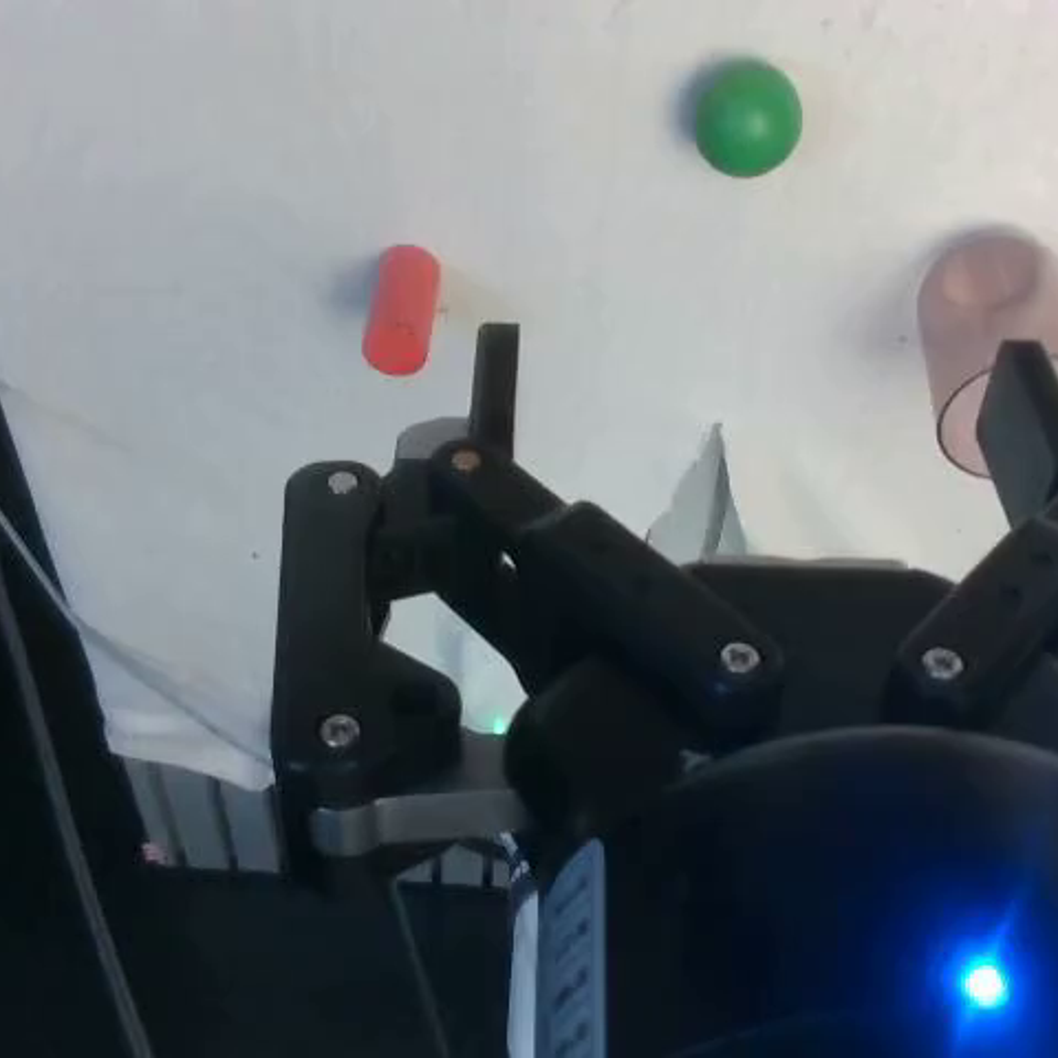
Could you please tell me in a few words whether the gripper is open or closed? It is open.
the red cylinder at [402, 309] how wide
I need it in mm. 30 mm
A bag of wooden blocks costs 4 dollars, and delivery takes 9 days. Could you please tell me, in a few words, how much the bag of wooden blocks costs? 4 dollars
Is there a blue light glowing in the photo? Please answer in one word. Yes
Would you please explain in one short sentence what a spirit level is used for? A spirit level is used to check whether a surface is level or plumb.
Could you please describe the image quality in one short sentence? The image is slightly soft, but the main objects are clear.
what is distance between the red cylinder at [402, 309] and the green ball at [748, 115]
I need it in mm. 167 mm
